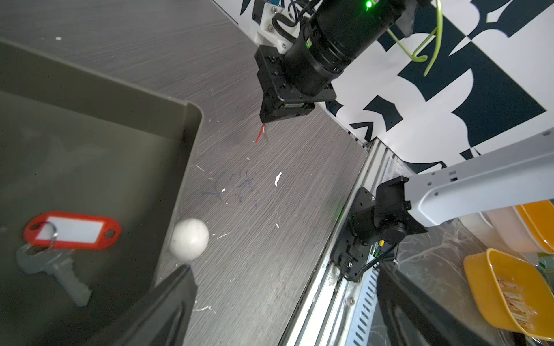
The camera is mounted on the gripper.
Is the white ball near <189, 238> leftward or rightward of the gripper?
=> left
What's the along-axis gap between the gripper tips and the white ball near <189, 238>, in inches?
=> 1.6 in
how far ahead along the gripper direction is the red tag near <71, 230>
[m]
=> 0.039 m
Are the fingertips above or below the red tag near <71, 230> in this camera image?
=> below
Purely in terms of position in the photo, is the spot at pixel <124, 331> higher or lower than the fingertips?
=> lower
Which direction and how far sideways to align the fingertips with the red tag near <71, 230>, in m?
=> left by 0.148 m
